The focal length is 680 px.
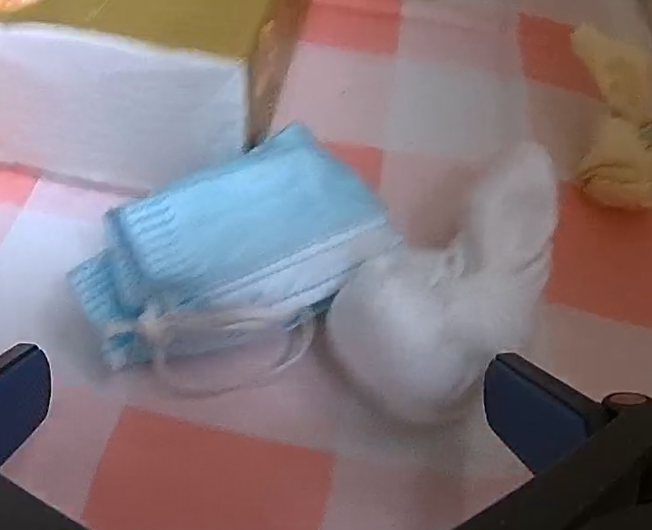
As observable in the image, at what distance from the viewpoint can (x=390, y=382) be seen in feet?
0.537

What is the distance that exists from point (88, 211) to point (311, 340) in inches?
3.25

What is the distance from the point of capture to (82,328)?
179 millimetres

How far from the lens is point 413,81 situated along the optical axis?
0.853 ft

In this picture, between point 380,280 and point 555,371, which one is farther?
point 555,371

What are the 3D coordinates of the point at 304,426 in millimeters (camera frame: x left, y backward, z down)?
(5, -169, 41)

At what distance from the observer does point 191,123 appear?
182mm

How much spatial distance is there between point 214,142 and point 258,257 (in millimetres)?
44

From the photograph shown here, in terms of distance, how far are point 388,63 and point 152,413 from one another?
0.171 metres

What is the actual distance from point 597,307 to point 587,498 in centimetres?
14.7

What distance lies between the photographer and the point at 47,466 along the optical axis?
0.502ft

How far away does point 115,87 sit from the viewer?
0.176m

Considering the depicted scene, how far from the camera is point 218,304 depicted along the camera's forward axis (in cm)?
16.2

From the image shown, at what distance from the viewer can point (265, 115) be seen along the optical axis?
0.212 meters

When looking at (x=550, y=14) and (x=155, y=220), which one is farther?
(x=550, y=14)

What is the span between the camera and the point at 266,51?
18.7 cm

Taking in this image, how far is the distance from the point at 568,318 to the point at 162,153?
13.2cm

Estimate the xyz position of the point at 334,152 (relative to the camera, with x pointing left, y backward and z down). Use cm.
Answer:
(-0.3, -23.1, -3.9)

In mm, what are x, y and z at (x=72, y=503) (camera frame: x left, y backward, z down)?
(60, -148, 59)

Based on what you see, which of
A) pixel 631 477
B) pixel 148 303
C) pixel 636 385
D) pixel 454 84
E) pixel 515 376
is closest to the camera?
pixel 631 477

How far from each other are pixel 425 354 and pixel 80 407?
0.088 meters

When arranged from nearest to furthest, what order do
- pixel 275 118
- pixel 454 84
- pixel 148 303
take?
pixel 148 303 → pixel 275 118 → pixel 454 84

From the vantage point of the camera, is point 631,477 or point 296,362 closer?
point 631,477
